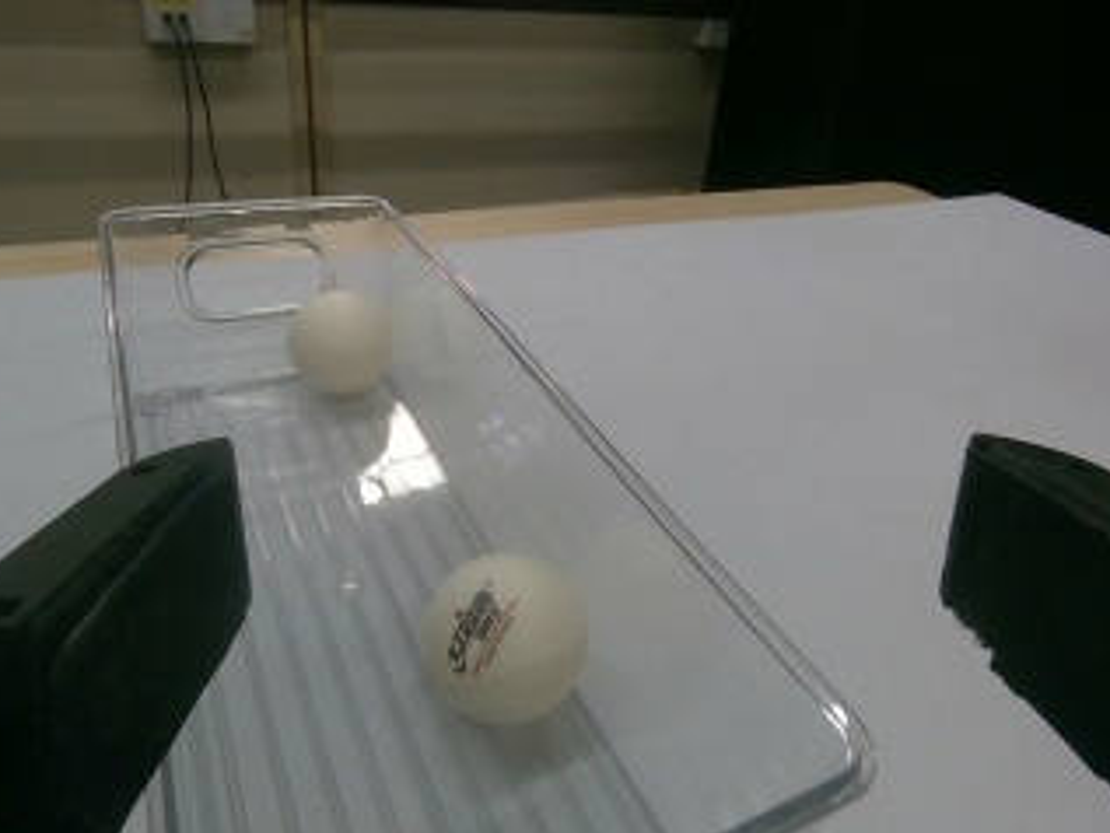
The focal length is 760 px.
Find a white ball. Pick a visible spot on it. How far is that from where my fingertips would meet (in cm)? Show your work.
Where the fingertips would meet: at (587, 463), depth ≈ 11.2 cm
White ball: at (505, 614), depth ≈ 17.0 cm
Ahead = object depth - fingertip depth = 17.0 - 11.2 = 5.8 cm
Right of the fingertips ≈ -1.3 cm
Down from the fingertips ≈ 3.7 cm
Distance = sqrt(ahead^2 + right^2 + down^2) = sqrt(5.8^2 + (-1.3)^2 + 3.7^2) = 7.0 cm
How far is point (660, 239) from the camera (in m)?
0.476
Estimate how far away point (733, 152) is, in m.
1.427
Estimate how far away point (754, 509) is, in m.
0.270
